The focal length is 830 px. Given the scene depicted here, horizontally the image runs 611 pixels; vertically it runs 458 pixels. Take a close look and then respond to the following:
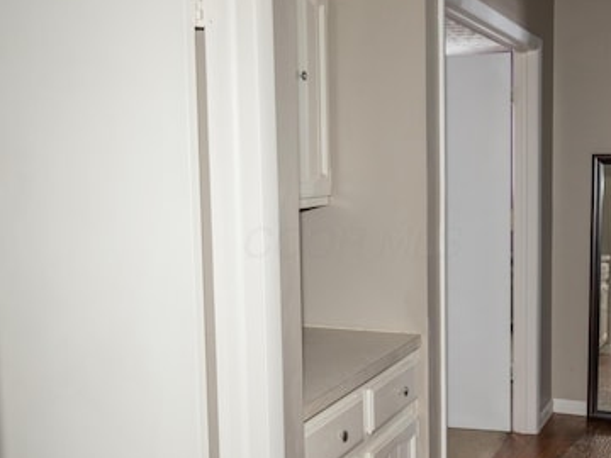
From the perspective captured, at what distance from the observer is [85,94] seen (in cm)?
163

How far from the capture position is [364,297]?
283cm

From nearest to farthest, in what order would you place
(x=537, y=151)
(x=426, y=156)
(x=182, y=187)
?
1. (x=182, y=187)
2. (x=426, y=156)
3. (x=537, y=151)

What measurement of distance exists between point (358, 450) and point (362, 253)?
74cm

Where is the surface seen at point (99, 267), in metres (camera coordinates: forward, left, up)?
(1.65, 0.40, -0.08)

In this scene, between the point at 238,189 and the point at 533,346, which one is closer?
the point at 238,189

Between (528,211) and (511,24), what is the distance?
3.28 feet

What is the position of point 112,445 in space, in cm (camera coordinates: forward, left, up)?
(167, 38, -43)

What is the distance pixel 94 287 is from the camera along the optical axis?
5.45ft

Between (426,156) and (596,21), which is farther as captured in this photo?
(596,21)

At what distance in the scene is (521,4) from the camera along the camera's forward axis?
3.81m

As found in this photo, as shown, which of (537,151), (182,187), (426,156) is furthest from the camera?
(537,151)

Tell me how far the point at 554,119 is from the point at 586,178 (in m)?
0.37

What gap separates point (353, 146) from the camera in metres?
2.79

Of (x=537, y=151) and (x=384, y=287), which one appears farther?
(x=537, y=151)

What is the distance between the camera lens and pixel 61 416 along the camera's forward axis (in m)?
1.71

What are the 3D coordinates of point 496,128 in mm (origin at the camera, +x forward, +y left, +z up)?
(4221, -981, 519)

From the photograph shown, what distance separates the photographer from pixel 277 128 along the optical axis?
1.64 metres

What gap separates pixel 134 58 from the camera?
157cm

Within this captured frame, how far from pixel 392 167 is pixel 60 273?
4.39 ft

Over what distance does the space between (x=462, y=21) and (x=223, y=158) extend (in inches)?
74.9

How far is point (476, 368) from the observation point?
4.36m

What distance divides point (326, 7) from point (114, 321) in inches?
58.3
